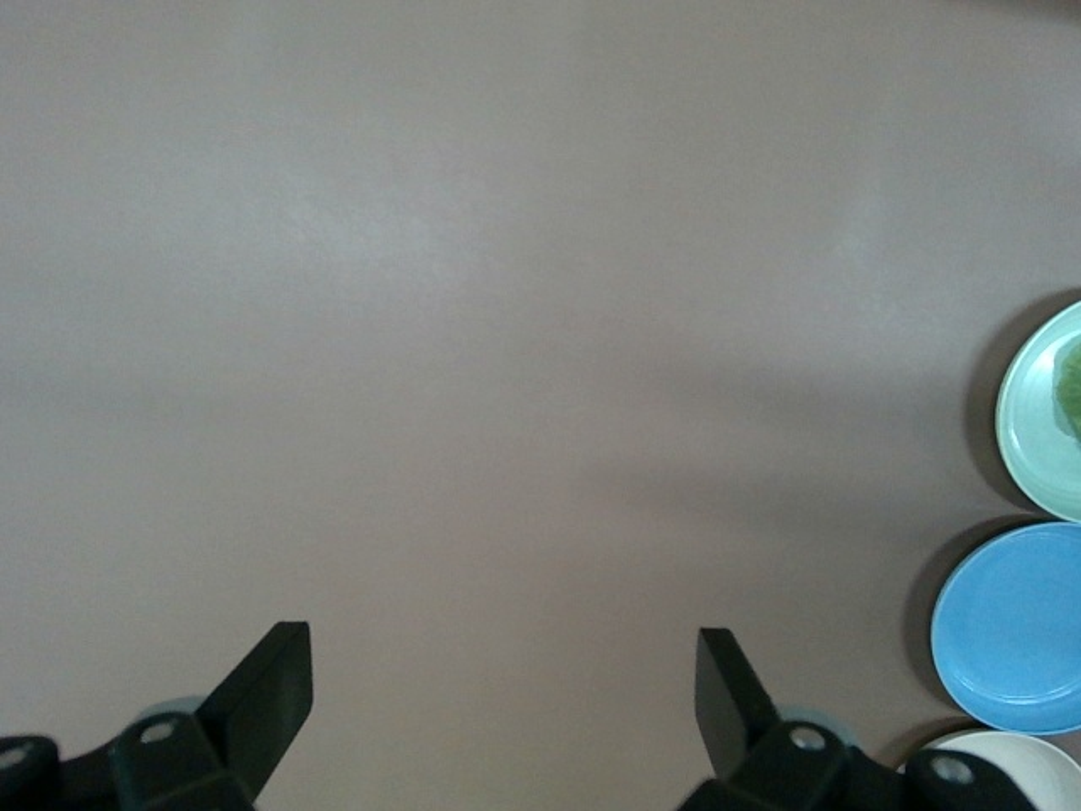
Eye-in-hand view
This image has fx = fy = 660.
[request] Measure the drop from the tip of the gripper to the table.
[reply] The tool tip's height over the table is 404 mm.
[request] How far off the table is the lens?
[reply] The lens's height over the table is 555 mm.
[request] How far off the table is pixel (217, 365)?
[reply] Pixel (217, 365) is 0 mm above the table.
